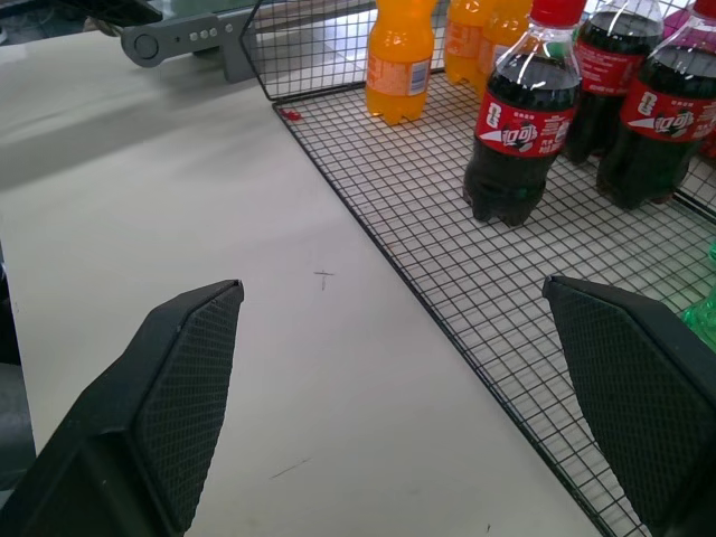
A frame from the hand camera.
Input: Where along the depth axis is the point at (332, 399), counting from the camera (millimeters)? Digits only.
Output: 241
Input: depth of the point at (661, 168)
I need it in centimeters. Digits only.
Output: 33.1
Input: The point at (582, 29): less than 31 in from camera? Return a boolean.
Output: true
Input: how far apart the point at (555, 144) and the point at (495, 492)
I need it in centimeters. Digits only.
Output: 21.9
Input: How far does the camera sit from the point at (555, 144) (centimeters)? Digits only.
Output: 29.5
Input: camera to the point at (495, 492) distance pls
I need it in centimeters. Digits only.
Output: 21.0
